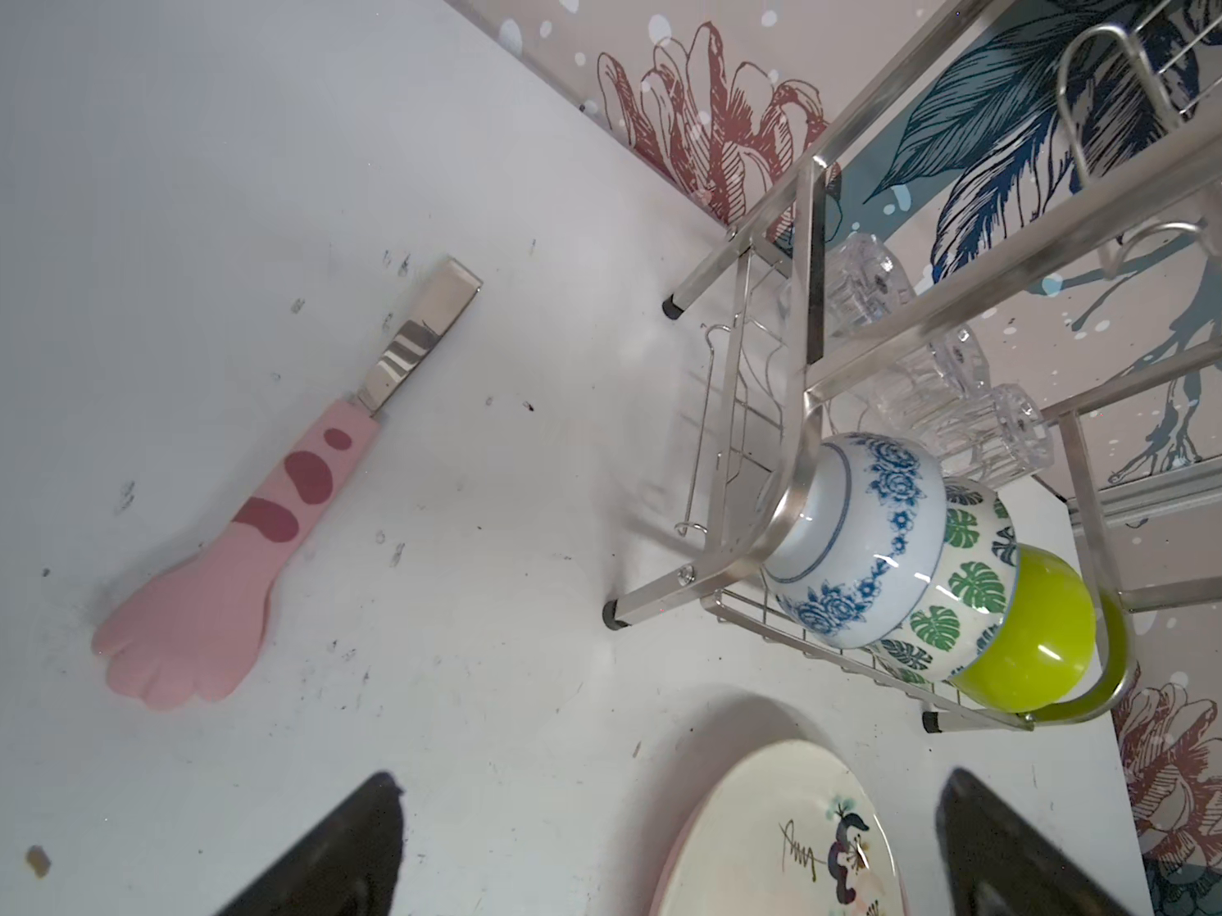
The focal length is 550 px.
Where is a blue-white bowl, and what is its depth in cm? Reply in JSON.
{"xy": [847, 575], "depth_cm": 26.6}
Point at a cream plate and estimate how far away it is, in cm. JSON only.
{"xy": [777, 903], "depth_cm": 31.5}
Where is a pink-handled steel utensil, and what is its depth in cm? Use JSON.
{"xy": [181, 637], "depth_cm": 19.5}
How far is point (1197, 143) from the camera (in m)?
0.14
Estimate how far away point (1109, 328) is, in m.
0.60
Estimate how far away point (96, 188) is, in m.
0.24
